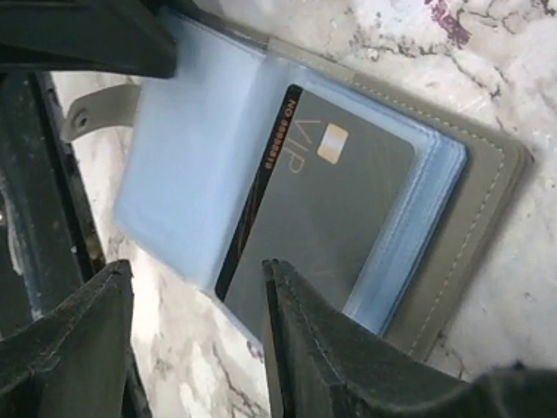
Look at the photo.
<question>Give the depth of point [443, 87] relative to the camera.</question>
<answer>~16.9 cm</answer>
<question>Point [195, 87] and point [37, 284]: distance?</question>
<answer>~20.5 cm</answer>
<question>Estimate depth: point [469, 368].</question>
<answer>~16.7 cm</answer>
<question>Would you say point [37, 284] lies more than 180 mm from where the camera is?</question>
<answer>yes</answer>
